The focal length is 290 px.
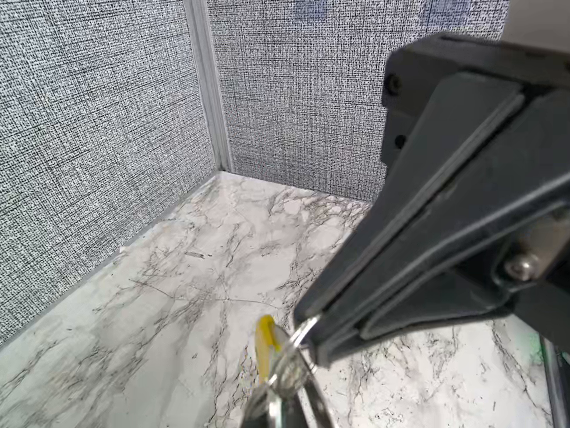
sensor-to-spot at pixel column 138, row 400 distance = 35.5 centimetres.
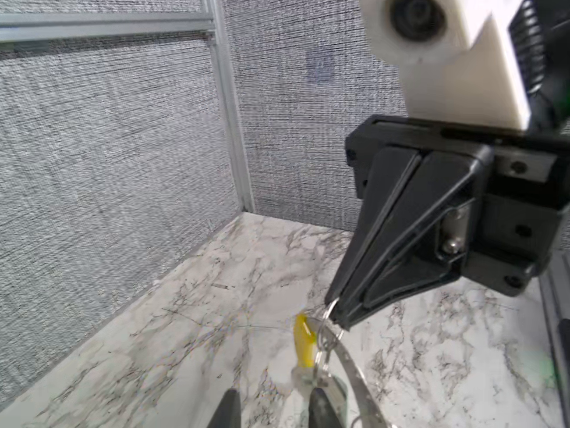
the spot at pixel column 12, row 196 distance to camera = 45.3 centimetres.
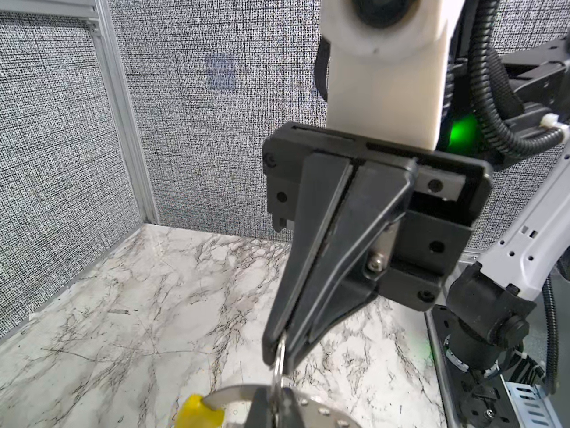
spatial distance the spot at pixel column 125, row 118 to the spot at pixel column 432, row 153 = 79.8 centimetres.
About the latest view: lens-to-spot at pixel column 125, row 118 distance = 74.7 centimetres.
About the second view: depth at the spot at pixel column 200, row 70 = 75.4 centimetres.
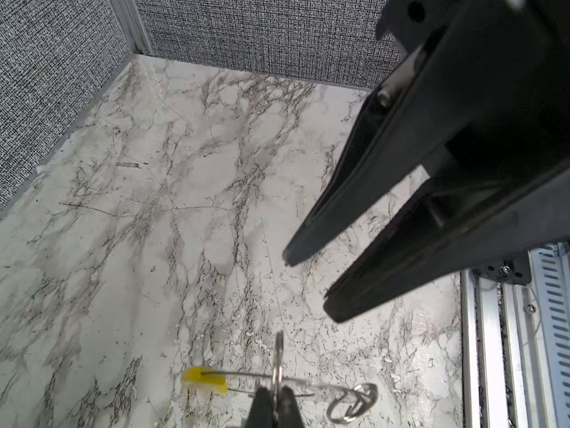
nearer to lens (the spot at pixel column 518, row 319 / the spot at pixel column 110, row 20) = The spot at pixel column 518, row 319.
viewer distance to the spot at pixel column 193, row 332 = 36.7 centimetres.
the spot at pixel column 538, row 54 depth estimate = 7.2 centimetres.
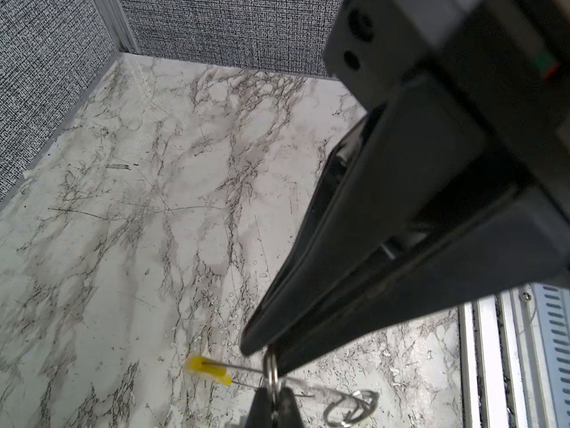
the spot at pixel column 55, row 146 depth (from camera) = 53.2 centimetres.
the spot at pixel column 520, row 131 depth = 6.1 centimetres.
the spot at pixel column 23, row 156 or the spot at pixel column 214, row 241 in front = The spot at pixel column 214, row 241.
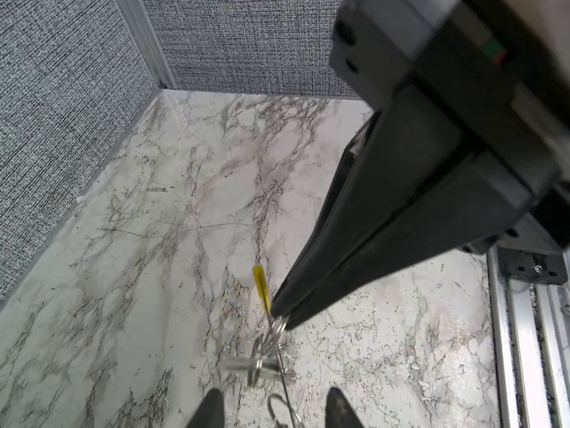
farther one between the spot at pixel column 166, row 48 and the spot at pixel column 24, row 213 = The spot at pixel column 166, row 48.
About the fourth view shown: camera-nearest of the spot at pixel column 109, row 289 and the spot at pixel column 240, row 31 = The spot at pixel column 109, row 289.
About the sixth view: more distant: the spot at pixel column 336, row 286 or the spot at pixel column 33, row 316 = The spot at pixel column 33, row 316.
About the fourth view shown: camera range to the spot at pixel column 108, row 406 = 32.1 centimetres.
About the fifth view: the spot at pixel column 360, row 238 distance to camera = 7.2 centimetres.
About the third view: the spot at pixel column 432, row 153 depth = 13.4 centimetres.
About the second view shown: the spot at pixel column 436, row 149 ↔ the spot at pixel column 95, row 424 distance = 52.7 centimetres.
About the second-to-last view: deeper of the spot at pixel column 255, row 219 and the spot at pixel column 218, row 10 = The spot at pixel column 218, row 10.
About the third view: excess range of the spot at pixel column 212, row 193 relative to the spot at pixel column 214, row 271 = 16.6 centimetres.
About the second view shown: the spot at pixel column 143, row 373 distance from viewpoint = 45.2 centimetres.
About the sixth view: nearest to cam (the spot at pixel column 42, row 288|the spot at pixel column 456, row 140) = The spot at pixel column 456, row 140.
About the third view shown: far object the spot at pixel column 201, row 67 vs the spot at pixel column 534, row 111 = The spot at pixel column 201, row 67.
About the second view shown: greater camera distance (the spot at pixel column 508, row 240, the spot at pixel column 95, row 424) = The spot at pixel column 95, row 424.
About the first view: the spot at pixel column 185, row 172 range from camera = 77.1 centimetres.
